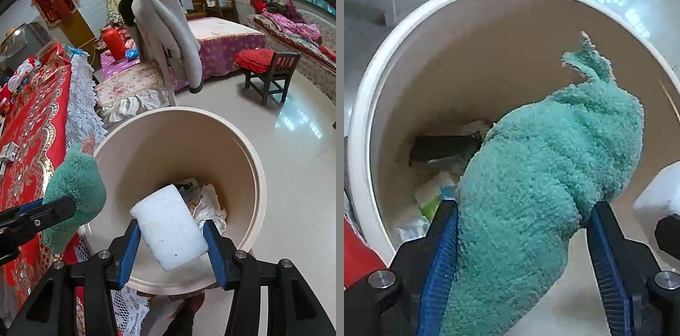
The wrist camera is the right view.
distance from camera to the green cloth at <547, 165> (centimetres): 10.9
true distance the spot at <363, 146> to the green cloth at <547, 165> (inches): 4.5
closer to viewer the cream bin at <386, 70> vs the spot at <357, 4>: cream bin at <386, 70>
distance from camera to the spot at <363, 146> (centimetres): 18.1
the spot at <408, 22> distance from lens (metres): 0.204
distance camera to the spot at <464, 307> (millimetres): 102
